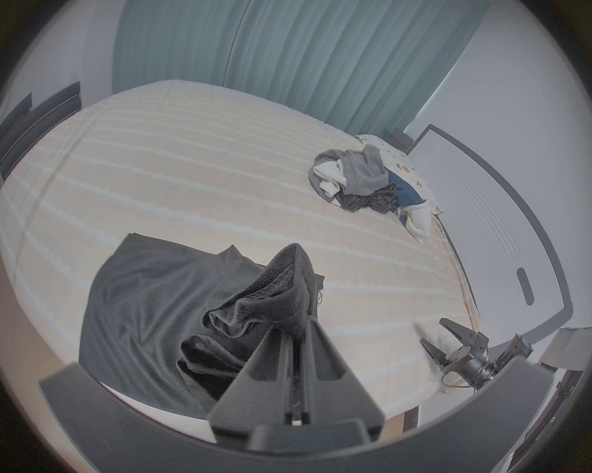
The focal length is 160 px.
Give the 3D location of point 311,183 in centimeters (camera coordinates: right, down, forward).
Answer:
(4.1, -14.1, 40.9)

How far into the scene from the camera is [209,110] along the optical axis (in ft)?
1.609

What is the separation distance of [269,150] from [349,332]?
494 mm

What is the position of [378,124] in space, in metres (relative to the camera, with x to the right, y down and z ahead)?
(0.798, -1.078, 1.238)

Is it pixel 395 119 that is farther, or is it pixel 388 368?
pixel 395 119

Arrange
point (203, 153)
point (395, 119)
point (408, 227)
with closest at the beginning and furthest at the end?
point (203, 153) → point (408, 227) → point (395, 119)

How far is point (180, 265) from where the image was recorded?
17.7 cm

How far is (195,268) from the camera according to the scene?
18.1 centimetres

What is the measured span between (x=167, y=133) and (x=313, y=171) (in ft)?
1.399

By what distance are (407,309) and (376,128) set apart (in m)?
1.656

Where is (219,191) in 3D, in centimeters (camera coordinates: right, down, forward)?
(-14.6, -8.7, 28.3)

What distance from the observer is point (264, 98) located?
1122mm

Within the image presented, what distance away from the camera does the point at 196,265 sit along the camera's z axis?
0.184m

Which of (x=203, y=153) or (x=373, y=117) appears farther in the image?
(x=373, y=117)

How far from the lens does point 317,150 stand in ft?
1.894

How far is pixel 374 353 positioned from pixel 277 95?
1703 millimetres

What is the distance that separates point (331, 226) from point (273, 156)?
0.265 meters

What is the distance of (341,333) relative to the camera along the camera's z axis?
21.9 centimetres

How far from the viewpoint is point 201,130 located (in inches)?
15.04

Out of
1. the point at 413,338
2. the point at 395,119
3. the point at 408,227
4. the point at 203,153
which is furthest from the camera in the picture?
the point at 395,119

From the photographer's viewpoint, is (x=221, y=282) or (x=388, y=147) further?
(x=388, y=147)

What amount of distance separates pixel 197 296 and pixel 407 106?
6.204 feet

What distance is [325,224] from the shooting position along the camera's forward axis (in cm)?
34.3
